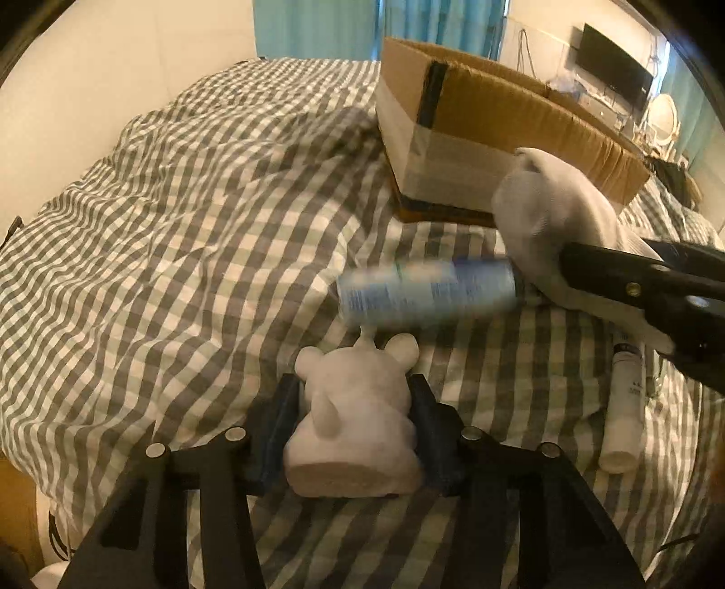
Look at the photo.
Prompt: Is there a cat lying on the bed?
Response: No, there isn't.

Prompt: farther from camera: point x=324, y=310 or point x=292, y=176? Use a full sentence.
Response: Comparing how far point x=324, y=310 and point x=292, y=176 are from the camera, the farther is point x=292, y=176.

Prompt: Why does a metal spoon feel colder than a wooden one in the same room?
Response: Metal conducts heat away from your hand faster than wood does.

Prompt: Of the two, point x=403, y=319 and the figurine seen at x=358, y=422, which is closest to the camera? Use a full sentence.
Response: Looking at point x=403, y=319 and the figurine seen at x=358, y=422, the camera sits closer to the figurine seen at x=358, y=422.

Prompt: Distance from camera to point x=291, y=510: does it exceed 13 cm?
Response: nope

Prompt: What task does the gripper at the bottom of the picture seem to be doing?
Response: Picking up or moving a small animal-shaped figure

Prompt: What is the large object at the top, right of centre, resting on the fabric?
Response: A cardboard box

